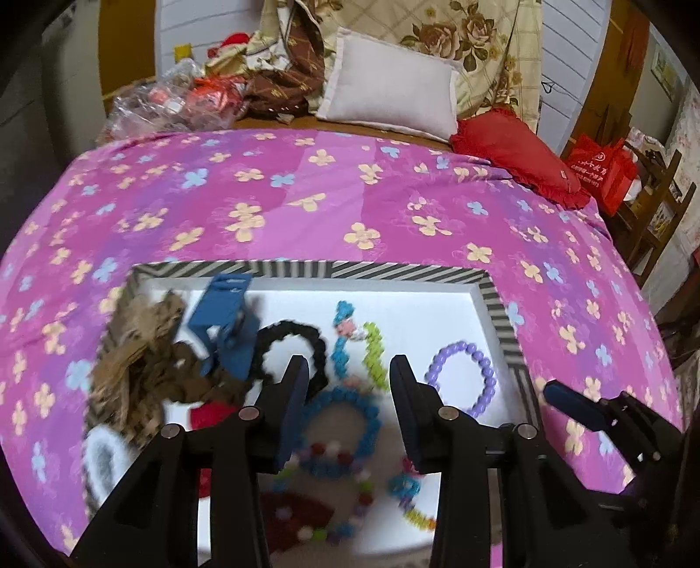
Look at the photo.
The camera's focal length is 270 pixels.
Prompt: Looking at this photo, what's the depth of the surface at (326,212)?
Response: 292 millimetres

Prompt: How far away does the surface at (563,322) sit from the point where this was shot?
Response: 258 millimetres

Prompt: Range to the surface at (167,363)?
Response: 148 millimetres

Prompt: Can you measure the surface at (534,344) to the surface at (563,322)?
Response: 78 millimetres

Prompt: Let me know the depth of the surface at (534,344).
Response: 234 millimetres

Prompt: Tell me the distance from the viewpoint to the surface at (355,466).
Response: 145 millimetres

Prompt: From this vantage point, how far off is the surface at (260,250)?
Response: 254 millimetres

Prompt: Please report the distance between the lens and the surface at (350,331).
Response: 210 millimetres

